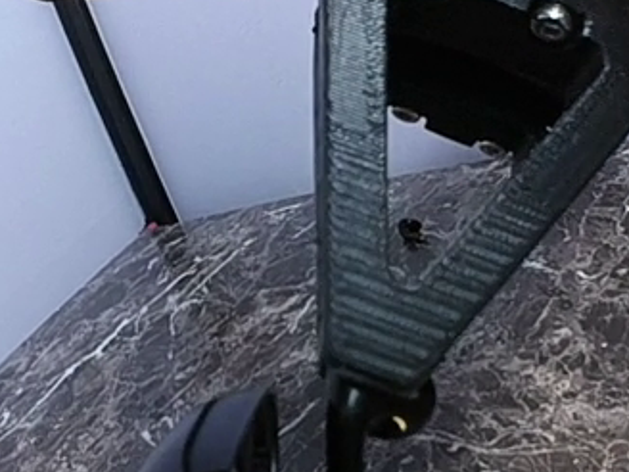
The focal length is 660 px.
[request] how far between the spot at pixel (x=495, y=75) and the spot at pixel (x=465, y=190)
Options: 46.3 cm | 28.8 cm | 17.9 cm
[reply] 46.3 cm
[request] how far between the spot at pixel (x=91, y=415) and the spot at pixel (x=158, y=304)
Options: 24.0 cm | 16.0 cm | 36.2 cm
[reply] 16.0 cm
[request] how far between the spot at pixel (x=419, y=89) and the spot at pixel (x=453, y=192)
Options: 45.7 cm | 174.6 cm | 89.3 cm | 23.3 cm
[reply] 45.7 cm
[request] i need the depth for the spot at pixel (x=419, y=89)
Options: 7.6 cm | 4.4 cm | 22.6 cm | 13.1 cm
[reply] 13.1 cm
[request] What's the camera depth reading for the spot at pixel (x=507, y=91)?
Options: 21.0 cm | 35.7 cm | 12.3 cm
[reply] 12.3 cm
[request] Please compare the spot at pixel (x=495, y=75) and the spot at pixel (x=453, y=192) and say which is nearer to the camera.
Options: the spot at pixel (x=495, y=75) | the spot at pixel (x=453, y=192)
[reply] the spot at pixel (x=495, y=75)
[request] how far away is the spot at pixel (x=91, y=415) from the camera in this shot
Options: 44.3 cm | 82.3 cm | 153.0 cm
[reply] 44.3 cm
